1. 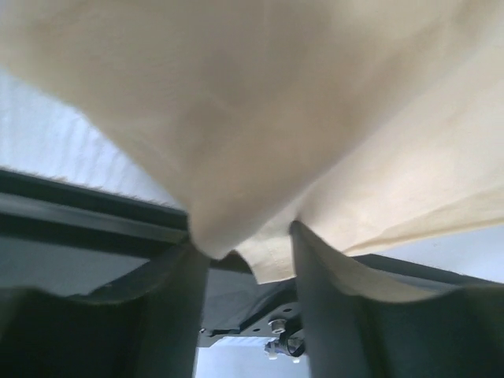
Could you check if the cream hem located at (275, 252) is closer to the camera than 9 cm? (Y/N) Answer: N
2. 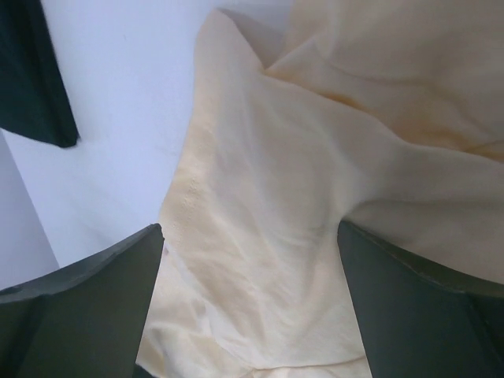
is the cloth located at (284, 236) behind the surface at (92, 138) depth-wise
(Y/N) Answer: N
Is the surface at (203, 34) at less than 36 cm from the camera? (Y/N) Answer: Y
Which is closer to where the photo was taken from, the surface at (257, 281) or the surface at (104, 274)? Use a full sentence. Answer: Comparing the surface at (257, 281) and the surface at (104, 274), the smaller distance from the camera belongs to the surface at (104, 274).
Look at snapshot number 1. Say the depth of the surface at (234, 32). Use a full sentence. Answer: Along the camera's viewing axis, the surface at (234, 32) is 7.4 cm out.
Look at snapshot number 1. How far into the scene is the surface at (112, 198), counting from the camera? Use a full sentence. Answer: From where the picture was taken, the surface at (112, 198) is about 11.7 cm away.
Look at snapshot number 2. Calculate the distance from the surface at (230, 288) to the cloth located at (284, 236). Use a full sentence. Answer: A string stretched from the surface at (230, 288) to the cloth located at (284, 236) would measure 6.7 cm.
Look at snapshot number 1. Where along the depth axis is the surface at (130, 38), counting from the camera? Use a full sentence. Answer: From the look of it, the surface at (130, 38) is 7.3 cm from the camera.
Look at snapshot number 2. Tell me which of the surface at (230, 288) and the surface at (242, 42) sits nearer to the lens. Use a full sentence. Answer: The surface at (230, 288) and the surface at (242, 42) differ in depth, and the closer of them is the surface at (242, 42).
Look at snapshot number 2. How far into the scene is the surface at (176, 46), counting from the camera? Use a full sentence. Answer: The camera sees the surface at (176, 46) at a depth of 18.3 cm.
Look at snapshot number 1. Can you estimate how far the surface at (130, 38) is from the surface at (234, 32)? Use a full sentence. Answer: distance from the surface at (234, 32) to the surface at (130, 38) is roughly 2.5 cm
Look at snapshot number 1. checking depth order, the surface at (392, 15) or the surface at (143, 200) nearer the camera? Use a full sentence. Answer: From the camera's viewpoint, the closer of the surface at (392, 15) and the surface at (143, 200) is the surface at (392, 15).
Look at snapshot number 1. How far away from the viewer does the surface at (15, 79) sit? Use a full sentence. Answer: The distance between the lens and the surface at (15, 79) is 7.7 cm.
